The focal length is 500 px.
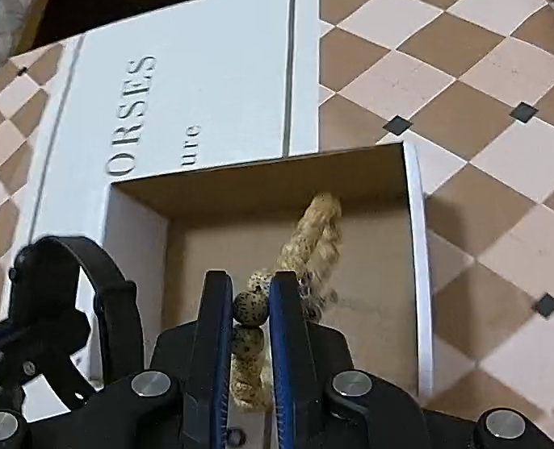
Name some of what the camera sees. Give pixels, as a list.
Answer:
- wooden bead bracelet (310,248)

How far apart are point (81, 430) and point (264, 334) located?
6.8cm

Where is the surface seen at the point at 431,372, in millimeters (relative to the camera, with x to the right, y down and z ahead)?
(64, 63, 195)

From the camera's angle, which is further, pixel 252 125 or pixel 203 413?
pixel 252 125

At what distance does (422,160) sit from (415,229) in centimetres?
9.7

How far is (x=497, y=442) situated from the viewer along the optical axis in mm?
63

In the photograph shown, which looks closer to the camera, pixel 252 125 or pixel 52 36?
pixel 252 125

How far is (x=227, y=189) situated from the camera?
0.288m

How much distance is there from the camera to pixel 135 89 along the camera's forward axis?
1.311 ft

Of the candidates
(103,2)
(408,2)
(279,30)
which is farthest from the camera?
(103,2)

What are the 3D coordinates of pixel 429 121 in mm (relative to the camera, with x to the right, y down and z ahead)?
(97, -64, 302)

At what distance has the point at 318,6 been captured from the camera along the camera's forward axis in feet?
1.180

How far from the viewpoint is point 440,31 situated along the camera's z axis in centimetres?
31.7

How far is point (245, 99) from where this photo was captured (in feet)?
1.170

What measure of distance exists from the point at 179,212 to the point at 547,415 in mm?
259

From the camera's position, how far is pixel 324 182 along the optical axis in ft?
0.897

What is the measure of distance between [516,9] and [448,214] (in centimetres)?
16.0

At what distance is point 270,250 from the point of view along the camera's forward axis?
12.26 inches
